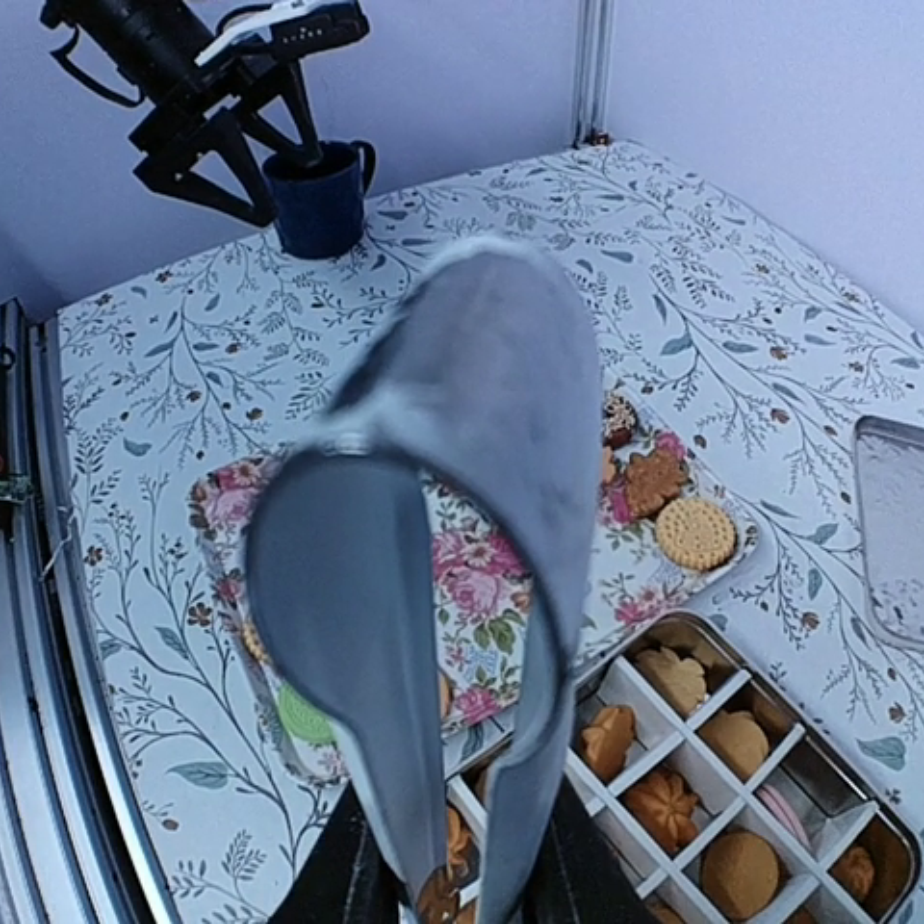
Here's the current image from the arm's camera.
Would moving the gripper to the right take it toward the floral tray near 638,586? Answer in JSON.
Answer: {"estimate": true}
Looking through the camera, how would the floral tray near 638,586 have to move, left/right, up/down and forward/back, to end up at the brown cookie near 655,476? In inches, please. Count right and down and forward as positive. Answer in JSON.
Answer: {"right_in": 0.8, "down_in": -2.4, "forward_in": 1.4}
